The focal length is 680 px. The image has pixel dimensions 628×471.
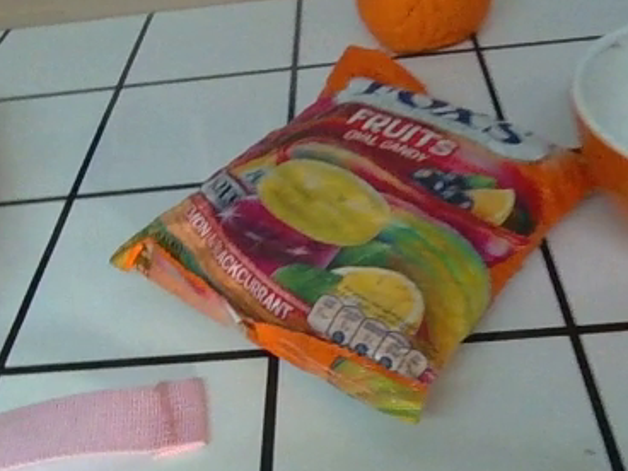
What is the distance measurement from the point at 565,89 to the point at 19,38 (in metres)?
0.348

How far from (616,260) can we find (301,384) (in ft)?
0.402

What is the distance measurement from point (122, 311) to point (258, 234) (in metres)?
0.065

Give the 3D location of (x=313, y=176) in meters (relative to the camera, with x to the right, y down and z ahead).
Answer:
(0.000, -0.020, 0.241)

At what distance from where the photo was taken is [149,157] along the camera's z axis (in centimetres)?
33.0

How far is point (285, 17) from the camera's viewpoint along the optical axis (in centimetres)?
43.0

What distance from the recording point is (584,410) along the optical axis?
0.196 m

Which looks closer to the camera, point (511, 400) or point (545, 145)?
point (511, 400)

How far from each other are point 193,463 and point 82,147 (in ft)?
0.656

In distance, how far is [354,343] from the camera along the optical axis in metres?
0.196

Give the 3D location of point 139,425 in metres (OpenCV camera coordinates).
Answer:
(-0.055, 0.060, 0.210)

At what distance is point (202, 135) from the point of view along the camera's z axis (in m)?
0.339

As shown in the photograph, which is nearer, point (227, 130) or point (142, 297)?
point (142, 297)

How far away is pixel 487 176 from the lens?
0.235 meters

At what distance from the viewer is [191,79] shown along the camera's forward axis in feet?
1.263

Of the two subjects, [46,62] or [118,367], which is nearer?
[118,367]

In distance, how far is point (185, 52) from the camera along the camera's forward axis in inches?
16.23
